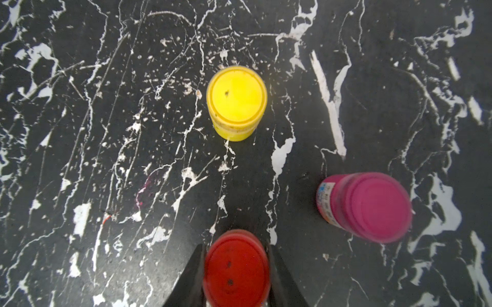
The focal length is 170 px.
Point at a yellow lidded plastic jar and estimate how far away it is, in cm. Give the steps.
Pixel: (237, 102)
Edges: (208, 111), (267, 94)
Apparent span = sqrt((267 - 208)**2 + (111 - 94)**2) = 61 px
Physical span ~ 3.3 cm
Depth = focal length * physical span / apparent span = 170 * 3.3 / 61 = 9.2 cm
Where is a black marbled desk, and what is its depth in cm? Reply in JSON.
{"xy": [80, 160], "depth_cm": 11.7}
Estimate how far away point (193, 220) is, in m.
0.12
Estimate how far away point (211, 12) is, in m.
0.13
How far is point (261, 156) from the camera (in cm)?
12.4
